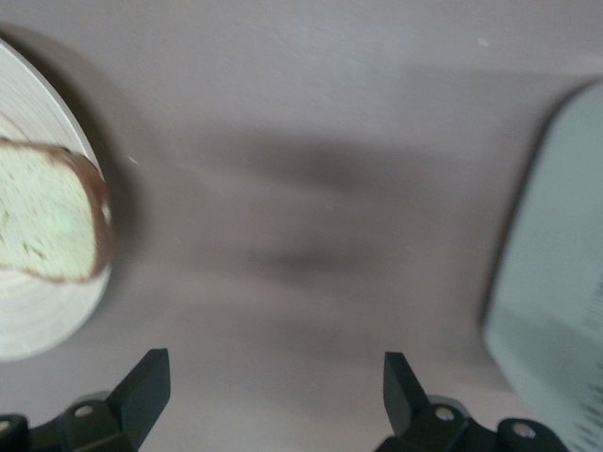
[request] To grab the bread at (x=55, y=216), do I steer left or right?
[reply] Left
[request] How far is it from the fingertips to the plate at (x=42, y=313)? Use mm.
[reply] 289mm
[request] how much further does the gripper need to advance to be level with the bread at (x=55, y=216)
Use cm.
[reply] 13.2cm
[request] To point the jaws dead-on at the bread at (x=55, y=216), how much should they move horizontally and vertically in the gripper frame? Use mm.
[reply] 186mm to the left / 54mm up
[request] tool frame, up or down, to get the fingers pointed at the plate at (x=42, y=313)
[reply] Down
